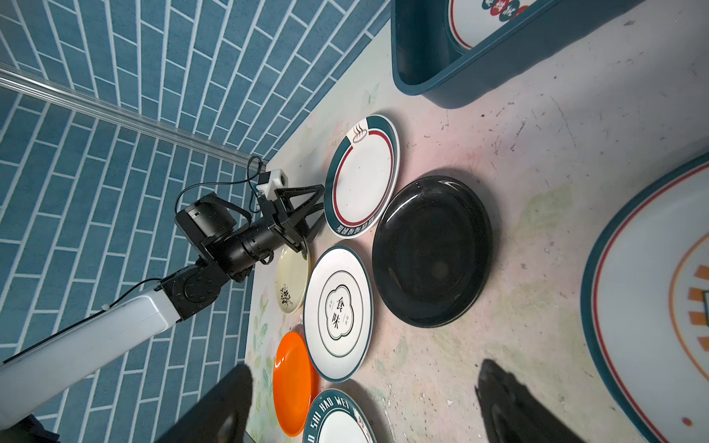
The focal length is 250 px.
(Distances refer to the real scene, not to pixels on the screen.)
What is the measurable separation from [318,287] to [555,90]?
38.3 cm

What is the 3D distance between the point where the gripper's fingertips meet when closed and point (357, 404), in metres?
0.256

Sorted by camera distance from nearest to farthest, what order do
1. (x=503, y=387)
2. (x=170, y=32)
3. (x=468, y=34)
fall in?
1. (x=503, y=387)
2. (x=468, y=34)
3. (x=170, y=32)

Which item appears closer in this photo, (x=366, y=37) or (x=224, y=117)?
(x=366, y=37)

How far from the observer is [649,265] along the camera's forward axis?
0.506 feet

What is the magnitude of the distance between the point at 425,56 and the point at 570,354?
0.305 metres

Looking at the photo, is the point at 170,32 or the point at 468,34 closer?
the point at 468,34

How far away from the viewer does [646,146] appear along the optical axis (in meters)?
0.165

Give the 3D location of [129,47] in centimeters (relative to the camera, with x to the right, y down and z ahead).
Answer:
(-46.5, -34.9, 50.3)

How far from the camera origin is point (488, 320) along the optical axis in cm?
22.2

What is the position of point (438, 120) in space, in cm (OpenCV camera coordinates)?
(9.6, -12.6, 30.3)

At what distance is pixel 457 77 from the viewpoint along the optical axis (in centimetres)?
21.7

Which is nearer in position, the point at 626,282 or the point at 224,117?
the point at 626,282

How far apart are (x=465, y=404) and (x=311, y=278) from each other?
11.48 inches

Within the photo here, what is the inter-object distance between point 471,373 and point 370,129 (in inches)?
12.93

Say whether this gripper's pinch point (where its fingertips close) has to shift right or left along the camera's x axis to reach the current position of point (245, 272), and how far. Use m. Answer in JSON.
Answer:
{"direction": "left", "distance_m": 0.193}

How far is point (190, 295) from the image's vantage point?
350 mm

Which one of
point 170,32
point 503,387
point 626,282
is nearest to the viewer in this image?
point 503,387

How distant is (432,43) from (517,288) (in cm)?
27.2

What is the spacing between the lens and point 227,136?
761 mm

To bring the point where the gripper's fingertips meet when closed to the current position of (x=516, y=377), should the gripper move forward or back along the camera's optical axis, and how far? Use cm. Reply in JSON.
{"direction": "forward", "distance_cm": 10.5}

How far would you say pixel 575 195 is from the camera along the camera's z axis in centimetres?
18.9

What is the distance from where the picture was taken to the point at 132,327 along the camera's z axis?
31.6 centimetres

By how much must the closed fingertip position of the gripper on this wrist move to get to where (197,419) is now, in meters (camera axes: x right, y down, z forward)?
(-0.043, -0.003, -0.028)

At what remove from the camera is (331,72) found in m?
0.555

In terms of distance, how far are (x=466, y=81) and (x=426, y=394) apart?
287 millimetres

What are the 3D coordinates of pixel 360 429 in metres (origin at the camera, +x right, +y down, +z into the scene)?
(0.000, 0.226, 0.304)
